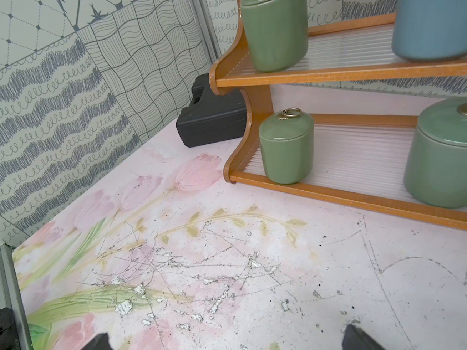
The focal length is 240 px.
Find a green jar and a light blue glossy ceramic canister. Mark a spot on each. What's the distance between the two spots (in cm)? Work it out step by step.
Green jar: at (285, 131), depth ≈ 31.5 cm
Light blue glossy ceramic canister: at (442, 29), depth ≈ 19.5 cm
Offset in the image plane ≈ 10.8 cm
Depth offset = 31.5 - 19.5 = 12.0 cm
Straight-line distance = √(offset in the image plane² + depth offset²) = √(10.8² + 12.0²) = 16.1 cm
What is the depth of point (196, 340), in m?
0.28
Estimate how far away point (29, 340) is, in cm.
36.0
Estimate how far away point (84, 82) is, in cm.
54.7
